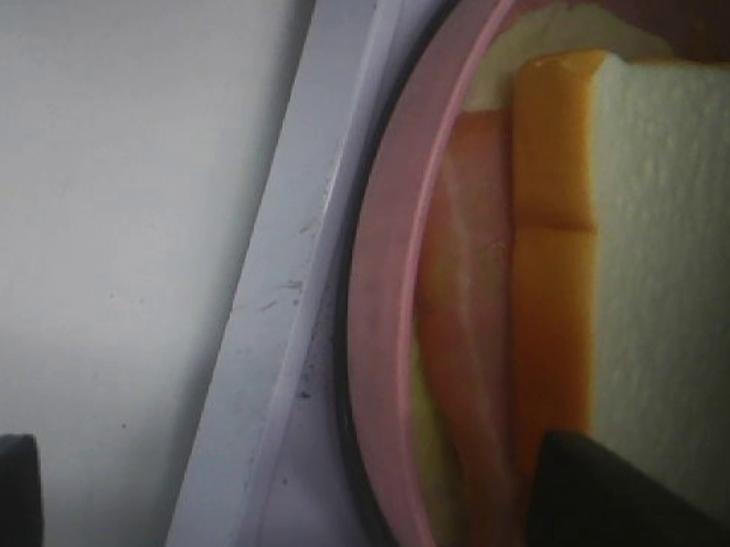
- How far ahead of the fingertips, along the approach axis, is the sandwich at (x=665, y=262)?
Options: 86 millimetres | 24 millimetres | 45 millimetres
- 86 millimetres
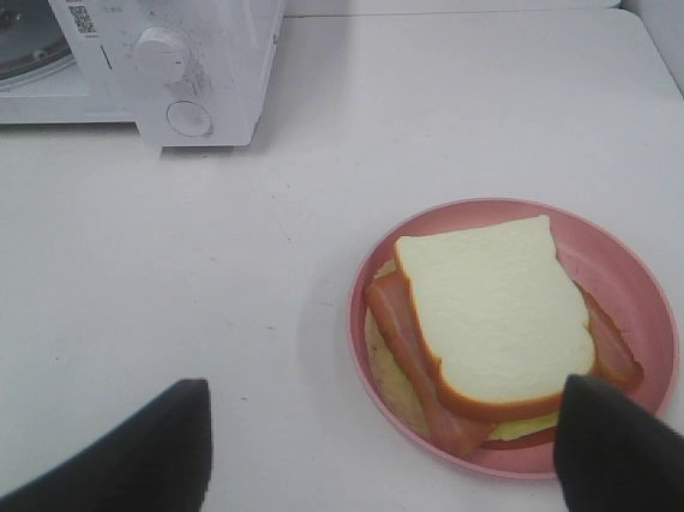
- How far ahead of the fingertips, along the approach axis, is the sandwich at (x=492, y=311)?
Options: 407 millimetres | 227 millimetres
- 227 millimetres
